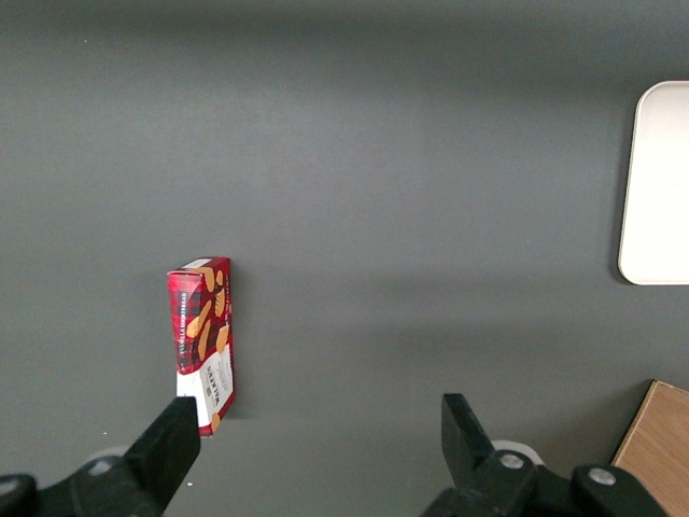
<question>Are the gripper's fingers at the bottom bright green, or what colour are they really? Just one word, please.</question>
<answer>Black</answer>
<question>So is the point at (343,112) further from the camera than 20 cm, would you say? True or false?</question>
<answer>True.</answer>
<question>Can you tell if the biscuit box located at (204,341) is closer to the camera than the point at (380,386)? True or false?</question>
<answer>True.</answer>
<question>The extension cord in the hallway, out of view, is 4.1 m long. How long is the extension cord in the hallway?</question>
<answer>The extension cord in the hallway is 4.1 m long.</answer>
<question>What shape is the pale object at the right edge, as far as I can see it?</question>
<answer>It looks like a rectangle with rounded corners.</answer>
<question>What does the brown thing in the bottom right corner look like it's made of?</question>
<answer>It seems to be made of wood.</answer>
